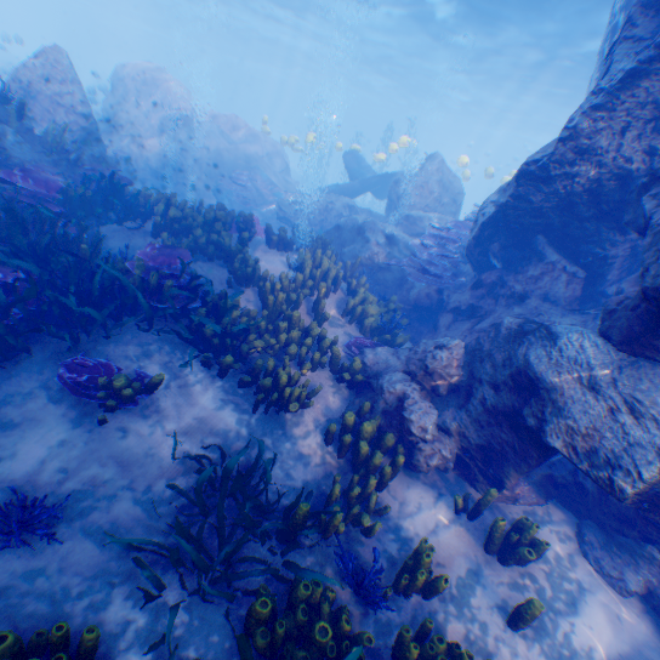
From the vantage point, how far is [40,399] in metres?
4.88

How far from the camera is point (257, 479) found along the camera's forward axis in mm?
5225

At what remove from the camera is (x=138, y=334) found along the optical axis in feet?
20.1

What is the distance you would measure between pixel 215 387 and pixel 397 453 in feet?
9.68

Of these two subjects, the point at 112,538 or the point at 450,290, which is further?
the point at 450,290

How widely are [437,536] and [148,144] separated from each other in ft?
63.1

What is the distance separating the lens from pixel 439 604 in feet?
14.9

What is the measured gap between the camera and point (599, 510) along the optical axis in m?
5.63

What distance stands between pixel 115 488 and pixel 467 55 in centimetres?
3590

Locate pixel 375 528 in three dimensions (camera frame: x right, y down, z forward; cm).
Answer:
(62, 275, 522)

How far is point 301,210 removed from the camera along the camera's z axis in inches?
620

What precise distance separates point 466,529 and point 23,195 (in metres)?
9.09

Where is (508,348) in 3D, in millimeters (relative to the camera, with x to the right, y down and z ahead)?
(2645, 296, 5831)

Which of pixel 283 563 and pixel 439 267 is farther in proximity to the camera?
pixel 439 267

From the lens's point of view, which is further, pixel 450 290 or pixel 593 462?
pixel 450 290

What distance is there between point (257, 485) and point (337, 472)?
3.72 feet

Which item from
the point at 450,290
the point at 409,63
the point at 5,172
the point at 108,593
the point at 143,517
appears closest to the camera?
the point at 108,593

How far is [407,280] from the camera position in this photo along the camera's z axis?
1040cm

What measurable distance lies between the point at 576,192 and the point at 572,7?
63.0 ft

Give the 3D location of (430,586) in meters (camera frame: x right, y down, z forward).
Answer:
(1.16, 3.00, 4.39)

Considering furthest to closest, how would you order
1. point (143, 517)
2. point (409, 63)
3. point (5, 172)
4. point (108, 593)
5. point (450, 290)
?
point (409, 63) > point (450, 290) > point (5, 172) > point (143, 517) > point (108, 593)

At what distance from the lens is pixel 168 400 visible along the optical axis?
555 cm

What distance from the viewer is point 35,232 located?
22.0ft
